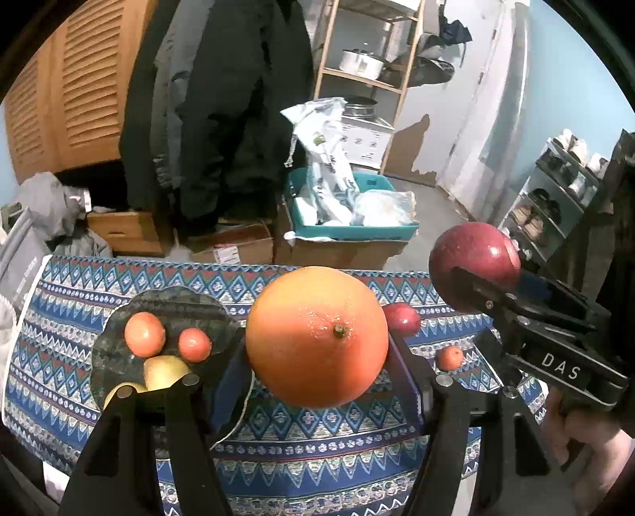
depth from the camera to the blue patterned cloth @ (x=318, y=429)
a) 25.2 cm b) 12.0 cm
a)
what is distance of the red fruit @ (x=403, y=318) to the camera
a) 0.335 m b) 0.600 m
a)
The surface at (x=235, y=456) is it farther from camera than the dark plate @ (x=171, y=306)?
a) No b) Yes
a)
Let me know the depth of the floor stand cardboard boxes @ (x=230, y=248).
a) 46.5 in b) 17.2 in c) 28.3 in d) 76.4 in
c)
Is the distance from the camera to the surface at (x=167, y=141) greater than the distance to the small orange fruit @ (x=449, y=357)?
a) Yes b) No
a)
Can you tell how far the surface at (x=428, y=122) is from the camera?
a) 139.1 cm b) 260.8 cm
a)
